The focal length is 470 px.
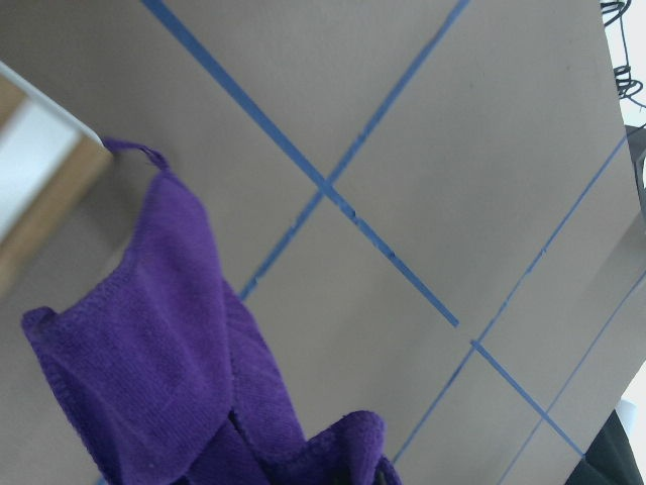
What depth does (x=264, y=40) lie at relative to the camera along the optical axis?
1.145ft

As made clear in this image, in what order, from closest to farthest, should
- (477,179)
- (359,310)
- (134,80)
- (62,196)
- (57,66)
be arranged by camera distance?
(62,196), (57,66), (134,80), (359,310), (477,179)

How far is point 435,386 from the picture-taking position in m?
0.67

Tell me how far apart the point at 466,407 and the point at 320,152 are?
0.53 meters

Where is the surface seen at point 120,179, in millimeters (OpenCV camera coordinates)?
(-141, -46, 326)

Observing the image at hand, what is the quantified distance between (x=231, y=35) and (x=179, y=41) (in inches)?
1.52

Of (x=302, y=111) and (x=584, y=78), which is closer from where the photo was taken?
(x=302, y=111)

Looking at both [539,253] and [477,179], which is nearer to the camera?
[477,179]

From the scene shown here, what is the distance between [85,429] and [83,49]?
0.22 metres

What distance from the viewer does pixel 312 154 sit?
0.41 metres

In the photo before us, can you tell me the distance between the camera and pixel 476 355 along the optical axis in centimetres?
70.7

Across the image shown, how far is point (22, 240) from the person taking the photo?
0.21 meters

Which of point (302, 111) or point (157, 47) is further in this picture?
point (302, 111)

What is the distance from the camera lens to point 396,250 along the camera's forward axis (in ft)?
1.70

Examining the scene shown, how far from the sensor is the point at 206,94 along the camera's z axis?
338 millimetres

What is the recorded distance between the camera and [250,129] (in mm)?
368

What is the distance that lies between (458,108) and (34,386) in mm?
458

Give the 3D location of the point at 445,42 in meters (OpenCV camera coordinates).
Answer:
(0.117, -0.195, 0.451)

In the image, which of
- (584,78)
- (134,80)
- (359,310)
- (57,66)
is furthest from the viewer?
(584,78)

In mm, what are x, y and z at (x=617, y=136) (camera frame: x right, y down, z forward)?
(451, -167, 719)

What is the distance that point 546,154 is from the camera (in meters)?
0.62

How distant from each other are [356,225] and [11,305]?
0.29 meters

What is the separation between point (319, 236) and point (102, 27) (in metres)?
0.24
